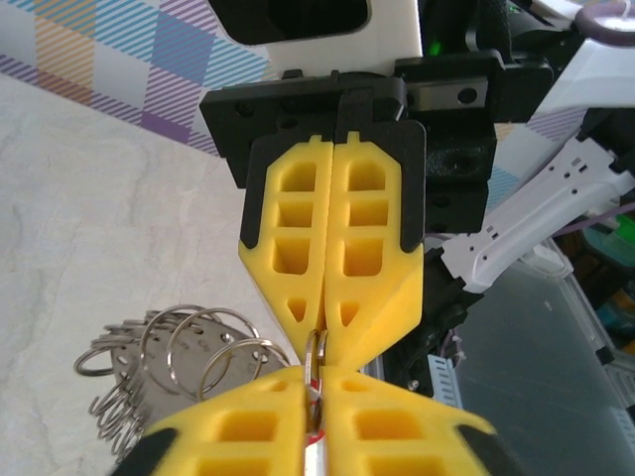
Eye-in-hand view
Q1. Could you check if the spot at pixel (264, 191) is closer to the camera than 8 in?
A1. Yes.

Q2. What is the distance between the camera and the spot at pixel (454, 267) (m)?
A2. 0.467 m.

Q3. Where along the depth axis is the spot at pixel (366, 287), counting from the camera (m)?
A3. 0.098 m.

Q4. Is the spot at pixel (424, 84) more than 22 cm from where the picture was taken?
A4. No.

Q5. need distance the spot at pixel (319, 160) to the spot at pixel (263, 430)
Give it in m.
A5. 0.073 m.

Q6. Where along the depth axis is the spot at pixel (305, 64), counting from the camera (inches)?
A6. 5.3 in.

